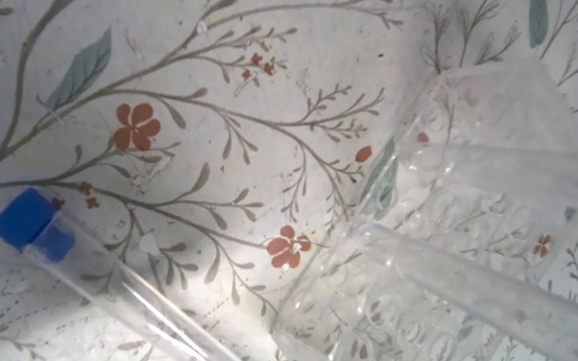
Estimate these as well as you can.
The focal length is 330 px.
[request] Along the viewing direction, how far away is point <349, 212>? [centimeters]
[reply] Point <349, 212> sits about 15.3 cm away.
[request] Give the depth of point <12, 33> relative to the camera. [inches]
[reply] It's about 3.3 in away.
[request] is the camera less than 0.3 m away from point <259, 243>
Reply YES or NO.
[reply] YES.
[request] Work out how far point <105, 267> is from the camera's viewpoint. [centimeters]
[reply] 10.5 cm.
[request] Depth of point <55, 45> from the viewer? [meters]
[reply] Maybe 0.089 m.
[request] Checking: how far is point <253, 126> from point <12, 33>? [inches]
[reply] Roughly 3.2 in.
